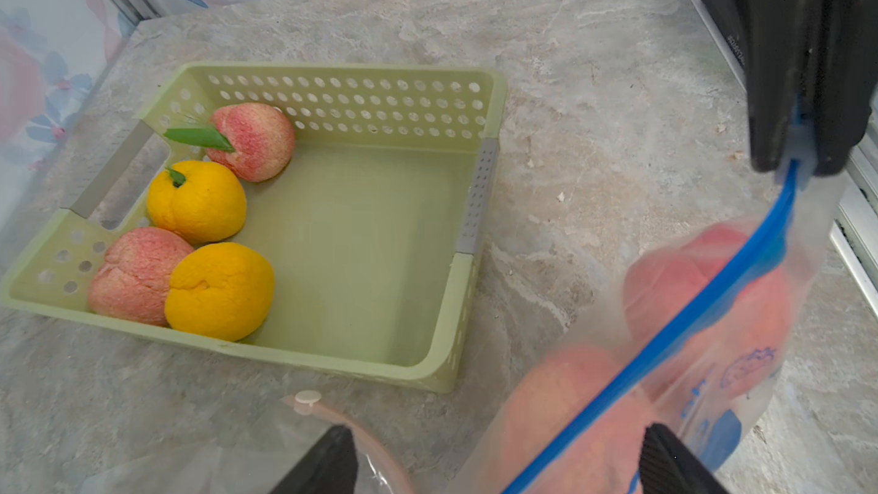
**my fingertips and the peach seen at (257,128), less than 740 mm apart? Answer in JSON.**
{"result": true}

